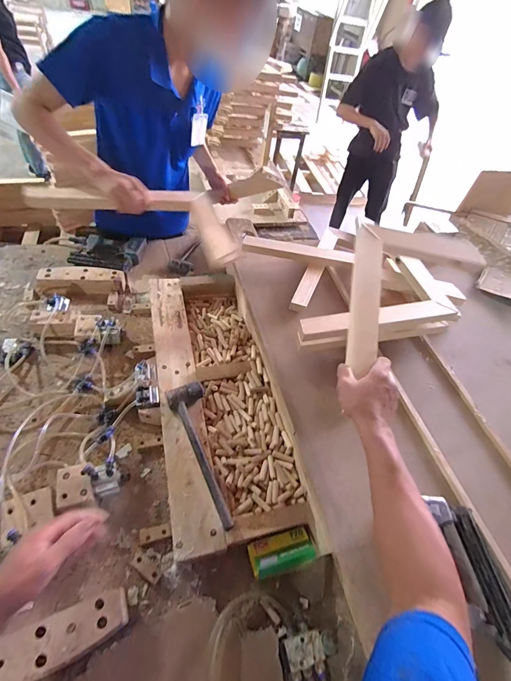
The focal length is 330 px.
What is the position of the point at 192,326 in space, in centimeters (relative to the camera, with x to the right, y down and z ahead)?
(-19.0, -4.1, 99.1)

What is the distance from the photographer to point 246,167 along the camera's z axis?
1798 mm

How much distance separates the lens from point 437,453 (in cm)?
73.3

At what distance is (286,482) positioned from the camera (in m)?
0.709

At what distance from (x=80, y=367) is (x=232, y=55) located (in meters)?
0.939

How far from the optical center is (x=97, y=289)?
1.061m

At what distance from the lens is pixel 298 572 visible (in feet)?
2.219

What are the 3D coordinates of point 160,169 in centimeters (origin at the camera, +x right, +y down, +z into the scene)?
(-30.2, -54.6, 104.2)

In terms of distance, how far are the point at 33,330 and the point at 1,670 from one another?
2.338 feet

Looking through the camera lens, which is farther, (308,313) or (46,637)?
(308,313)

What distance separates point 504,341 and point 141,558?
3.716 ft

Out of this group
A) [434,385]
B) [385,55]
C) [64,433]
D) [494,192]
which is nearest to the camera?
[64,433]

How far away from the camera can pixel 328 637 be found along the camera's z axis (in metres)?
0.583

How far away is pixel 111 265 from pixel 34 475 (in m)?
0.687

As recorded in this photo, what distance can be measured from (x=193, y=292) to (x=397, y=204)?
1.859 metres

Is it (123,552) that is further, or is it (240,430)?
(240,430)

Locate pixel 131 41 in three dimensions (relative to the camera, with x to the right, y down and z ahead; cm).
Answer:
(-30.2, -72.8, 79.5)

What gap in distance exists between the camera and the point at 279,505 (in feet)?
2.245

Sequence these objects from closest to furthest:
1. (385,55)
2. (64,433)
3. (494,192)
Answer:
(64,433) → (494,192) → (385,55)

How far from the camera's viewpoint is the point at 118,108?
0.894 meters

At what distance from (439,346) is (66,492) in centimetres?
101.3

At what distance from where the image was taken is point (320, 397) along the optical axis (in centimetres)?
81.4

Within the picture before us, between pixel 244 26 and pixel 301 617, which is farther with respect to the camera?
pixel 244 26
